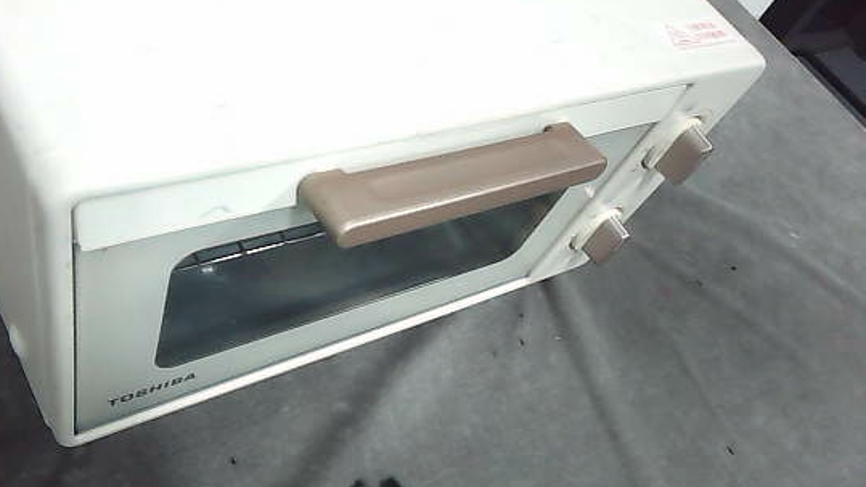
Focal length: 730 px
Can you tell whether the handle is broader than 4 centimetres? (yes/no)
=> No
